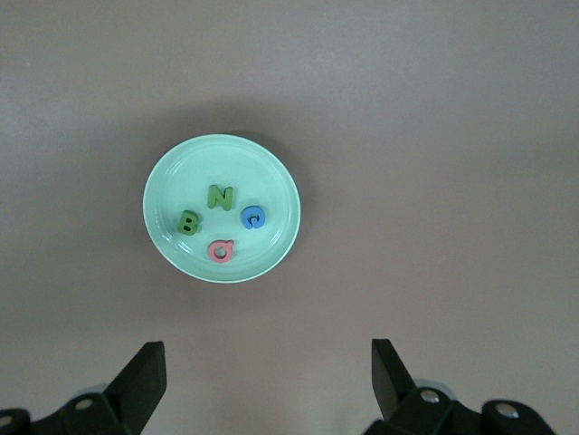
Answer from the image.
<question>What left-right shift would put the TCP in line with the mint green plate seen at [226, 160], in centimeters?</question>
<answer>7 cm to the left</answer>
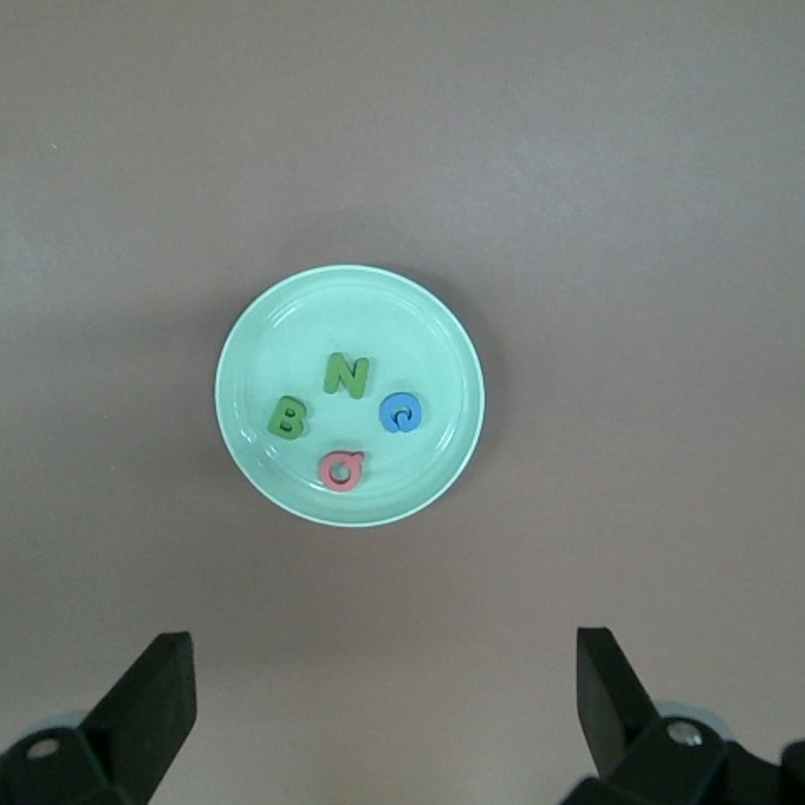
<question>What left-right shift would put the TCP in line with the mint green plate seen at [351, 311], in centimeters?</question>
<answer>4 cm to the left</answer>
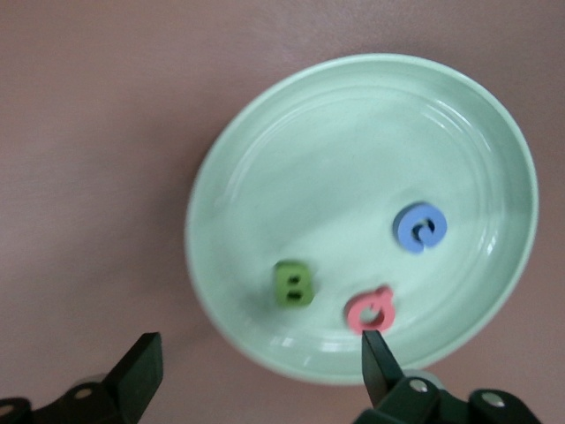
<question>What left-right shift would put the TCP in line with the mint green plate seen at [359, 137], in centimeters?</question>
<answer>5 cm to the right</answer>
